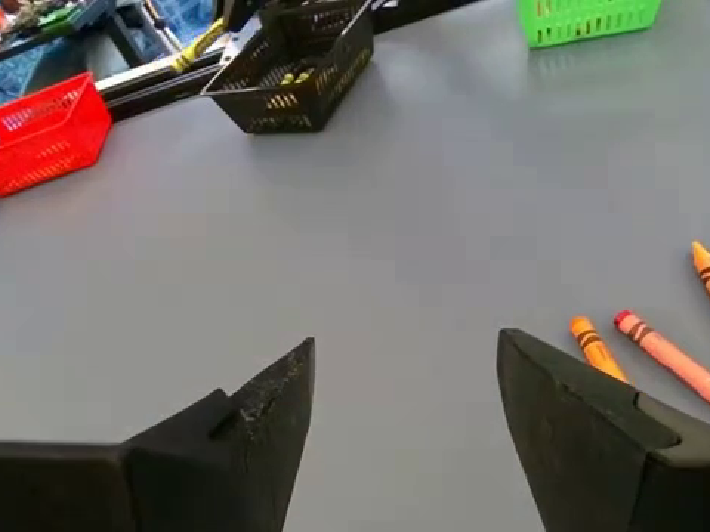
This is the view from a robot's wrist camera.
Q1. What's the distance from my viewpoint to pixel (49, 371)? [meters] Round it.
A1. Approx. 0.31 m

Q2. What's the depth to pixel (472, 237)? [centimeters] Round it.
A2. Approx. 28 cm

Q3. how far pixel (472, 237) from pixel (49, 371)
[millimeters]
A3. Approx. 283 mm

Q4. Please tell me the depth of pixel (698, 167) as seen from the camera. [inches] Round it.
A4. Approx. 10 in

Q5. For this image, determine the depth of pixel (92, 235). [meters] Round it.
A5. Approx. 0.41 m

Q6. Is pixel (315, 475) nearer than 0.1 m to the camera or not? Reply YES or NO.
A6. NO

